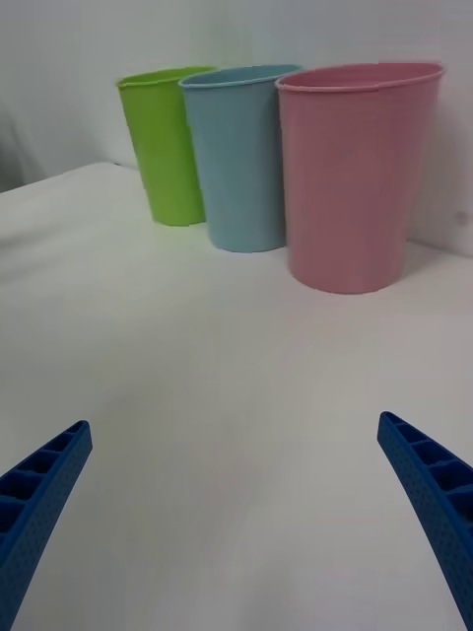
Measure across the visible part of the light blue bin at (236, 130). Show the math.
Real span ≈ 26.6 cm
Opposite edges: (238, 68), (258, 251)
Span in the image = √((258 − 238)² + (251 − 68)²) = 184 px
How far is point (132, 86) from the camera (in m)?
0.550
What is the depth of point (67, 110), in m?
1.076
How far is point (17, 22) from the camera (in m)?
1.017
